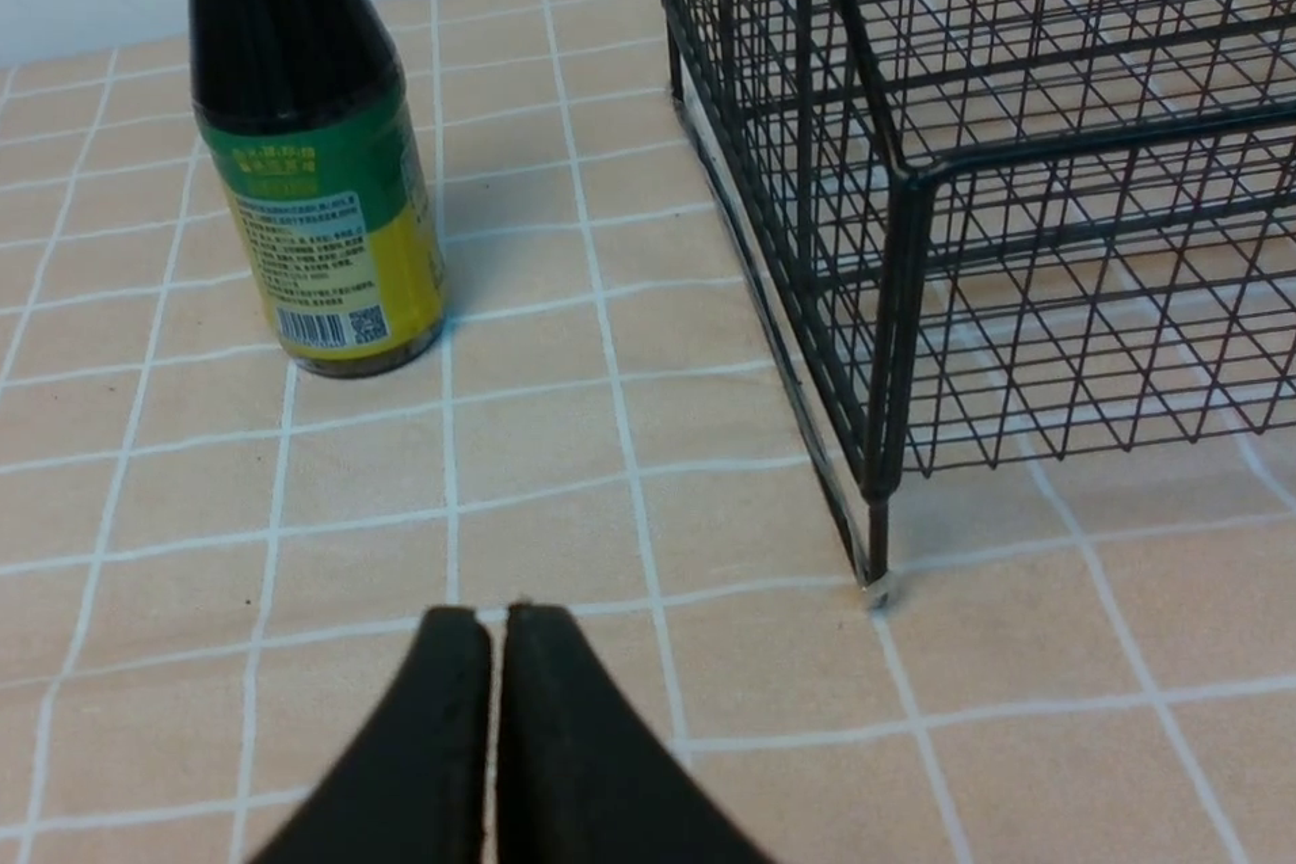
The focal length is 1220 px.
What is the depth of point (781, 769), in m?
0.254
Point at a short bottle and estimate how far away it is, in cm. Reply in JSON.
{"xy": [317, 187], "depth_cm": 31.4}
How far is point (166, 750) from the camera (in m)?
0.279
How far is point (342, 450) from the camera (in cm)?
34.4
